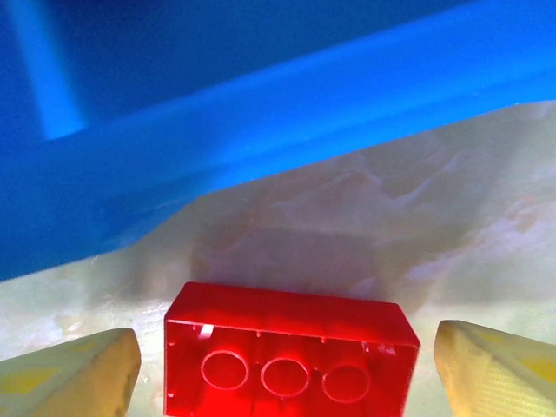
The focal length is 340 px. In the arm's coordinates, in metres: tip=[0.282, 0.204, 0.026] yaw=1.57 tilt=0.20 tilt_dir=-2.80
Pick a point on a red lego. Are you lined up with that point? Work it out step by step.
Red lego: at (249, 352)
Going straight down, the gripper lands at: (286, 341)
Gap right in the picture ≈ -0.009 m
Gap up in the picture ≈ 0.000 m
Picture right, in the arm's axes = (cos(yaw), sin(yaw)) = (cos(1.57), sin(1.57)) = (0.001, 1.000)
Picture up, in the arm's axes = (-sin(yaw), cos(yaw)) = (-1.000, 0.001)
Move = gap right × picture right + gap up × picture up = -0.009 × (0.001, 1.000) + 0.000 × (-1.000, 0.001) = (0.000, -0.009) m
Target = tip + move = (0.282, 0.204) + (0.000, -0.009) = (0.282, 0.195) m
Distance to move = √(0.000² + (-0.009)²) = 0.009 m
Lined up (within 0.02 m)? 0.009 < 0.02, so yes
